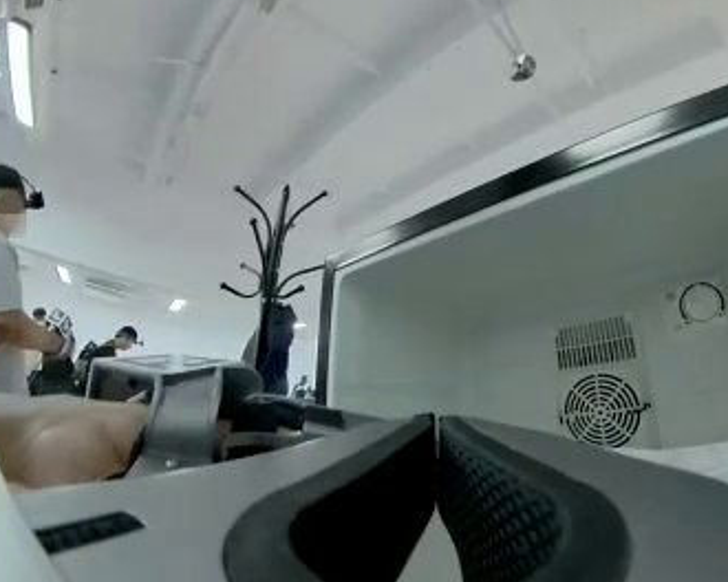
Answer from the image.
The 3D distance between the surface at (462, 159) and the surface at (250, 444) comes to 14.3 feet.
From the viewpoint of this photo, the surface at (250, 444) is 0.5 feet away.
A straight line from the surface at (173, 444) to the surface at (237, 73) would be 12.7 feet long.
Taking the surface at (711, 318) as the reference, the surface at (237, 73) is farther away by 9.1 feet.
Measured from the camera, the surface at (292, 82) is 10.2 feet away.
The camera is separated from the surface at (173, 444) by 0.4 feet.
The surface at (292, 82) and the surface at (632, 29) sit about 11.2 feet from each other.
